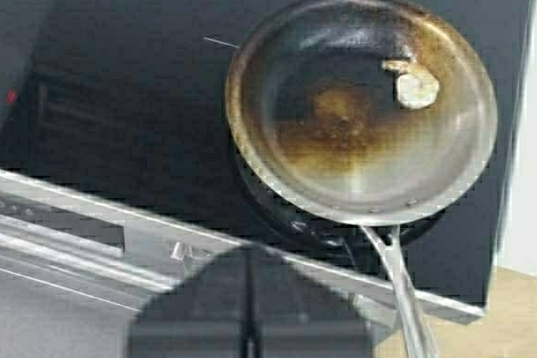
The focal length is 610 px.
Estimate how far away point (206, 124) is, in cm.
48.2
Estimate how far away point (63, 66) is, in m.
0.492
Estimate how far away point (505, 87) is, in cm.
50.8
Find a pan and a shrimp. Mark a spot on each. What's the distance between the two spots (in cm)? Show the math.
Pan: at (361, 103), depth ~ 50.4 cm
Shrimp: at (417, 85), depth ~ 49.7 cm
Gap across the image ~ 4.6 cm
Depth gap = 50.4 - 49.7 = 0.7 cm
Straight-line distance = sqrt(gap across the image**2 + depth gap**2) = sqrt(4.6**2 + 0.7**2) = 4.7 cm
